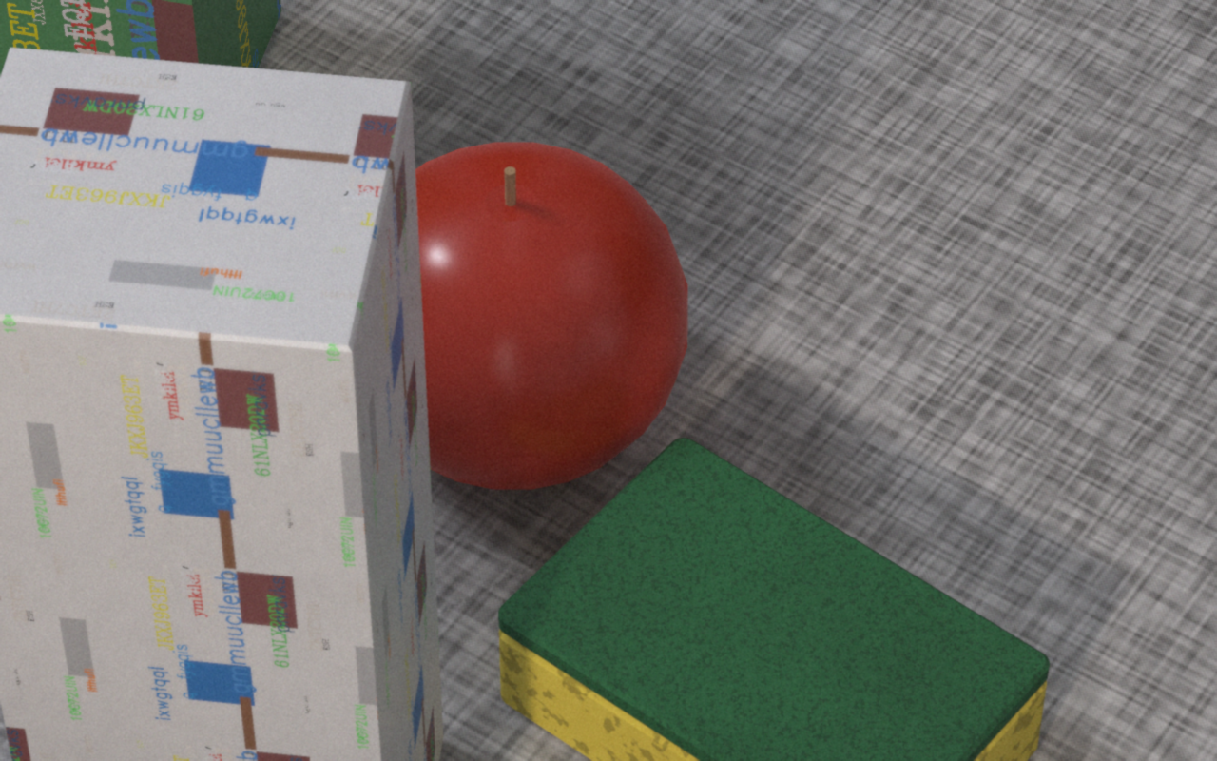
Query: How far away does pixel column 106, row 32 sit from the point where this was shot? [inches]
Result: 37.1 inches.
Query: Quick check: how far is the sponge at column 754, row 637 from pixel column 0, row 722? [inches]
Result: 6.7 inches.
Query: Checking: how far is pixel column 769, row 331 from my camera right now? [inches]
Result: 37.2 inches.
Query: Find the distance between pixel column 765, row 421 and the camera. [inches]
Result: 36.4 inches.
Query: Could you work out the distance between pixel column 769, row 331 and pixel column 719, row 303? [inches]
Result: 0.6 inches.
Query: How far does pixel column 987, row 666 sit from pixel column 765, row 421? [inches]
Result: 4.4 inches.
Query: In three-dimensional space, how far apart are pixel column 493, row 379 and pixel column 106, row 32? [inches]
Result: 6.0 inches.
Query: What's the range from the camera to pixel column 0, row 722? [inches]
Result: 34.1 inches.
